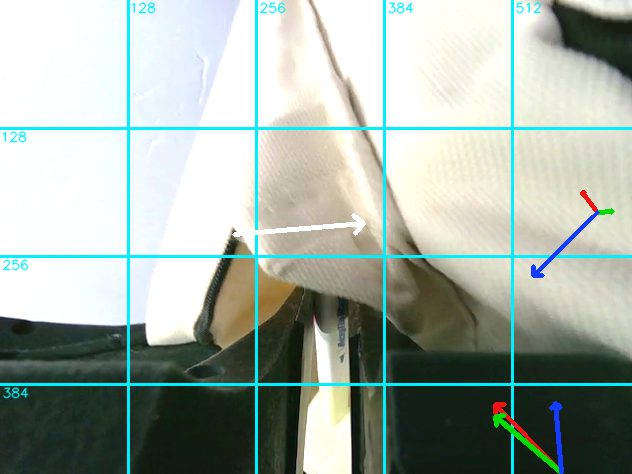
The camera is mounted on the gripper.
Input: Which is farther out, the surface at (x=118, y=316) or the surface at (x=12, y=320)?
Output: surface at (x=118, y=316)
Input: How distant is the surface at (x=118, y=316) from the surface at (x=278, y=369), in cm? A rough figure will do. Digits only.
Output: 71
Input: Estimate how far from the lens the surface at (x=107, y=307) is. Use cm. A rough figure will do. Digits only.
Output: 70
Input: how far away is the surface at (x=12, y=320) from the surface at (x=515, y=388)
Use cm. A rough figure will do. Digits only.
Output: 22
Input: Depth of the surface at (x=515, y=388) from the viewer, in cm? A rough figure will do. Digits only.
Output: 3
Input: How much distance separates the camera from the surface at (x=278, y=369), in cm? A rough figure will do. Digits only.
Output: 8
